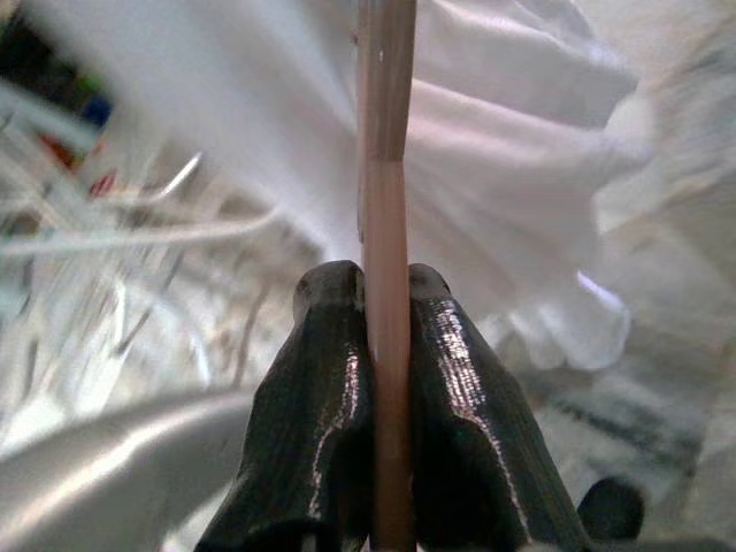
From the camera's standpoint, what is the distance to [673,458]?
0.580 meters

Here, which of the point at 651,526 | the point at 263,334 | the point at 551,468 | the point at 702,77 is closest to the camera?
the point at 551,468

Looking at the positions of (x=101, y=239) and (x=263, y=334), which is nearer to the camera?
(x=101, y=239)

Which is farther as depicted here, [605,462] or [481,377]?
[605,462]

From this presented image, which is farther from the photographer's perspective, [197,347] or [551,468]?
[197,347]

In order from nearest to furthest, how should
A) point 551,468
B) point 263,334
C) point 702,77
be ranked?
point 551,468 < point 702,77 < point 263,334

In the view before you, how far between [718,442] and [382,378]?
67.9 cm

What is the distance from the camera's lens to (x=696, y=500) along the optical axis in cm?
55.9

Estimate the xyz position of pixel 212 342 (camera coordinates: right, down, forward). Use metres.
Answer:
(-0.366, 0.160, 1.085)

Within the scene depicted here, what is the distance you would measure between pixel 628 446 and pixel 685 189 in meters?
0.376

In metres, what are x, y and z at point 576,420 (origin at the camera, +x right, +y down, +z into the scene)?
(0.288, 0.203, 0.644)

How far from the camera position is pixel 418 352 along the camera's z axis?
0.065 metres

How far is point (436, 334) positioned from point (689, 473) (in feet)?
2.211

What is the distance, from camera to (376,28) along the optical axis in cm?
7.3

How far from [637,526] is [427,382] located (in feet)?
2.190

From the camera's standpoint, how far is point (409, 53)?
0.077 metres

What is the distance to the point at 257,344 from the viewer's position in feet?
3.260

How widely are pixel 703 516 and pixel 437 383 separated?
2.238 ft

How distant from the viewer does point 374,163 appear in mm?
78

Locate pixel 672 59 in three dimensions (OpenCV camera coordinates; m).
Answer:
(0.518, -0.367, 0.791)

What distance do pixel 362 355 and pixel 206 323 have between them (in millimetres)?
1125

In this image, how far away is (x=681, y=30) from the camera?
2.629 ft

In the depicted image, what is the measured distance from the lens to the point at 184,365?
1.117 metres
